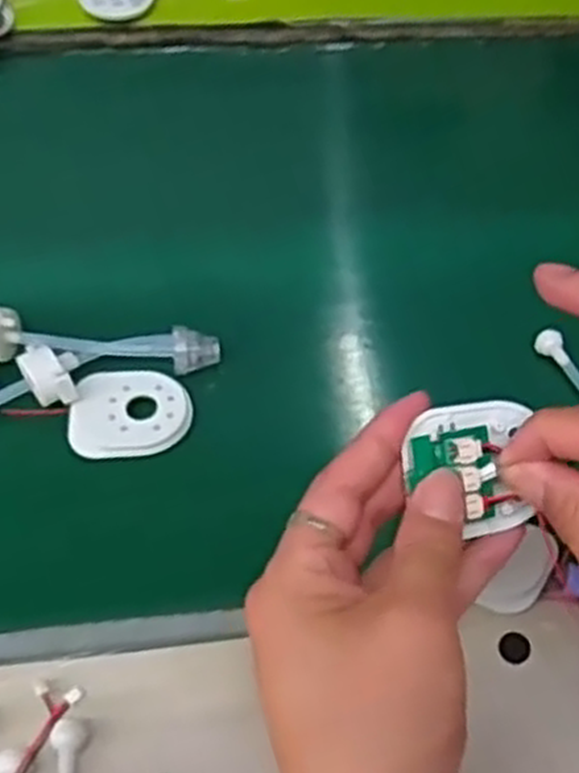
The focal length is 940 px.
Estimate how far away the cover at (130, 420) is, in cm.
45.9
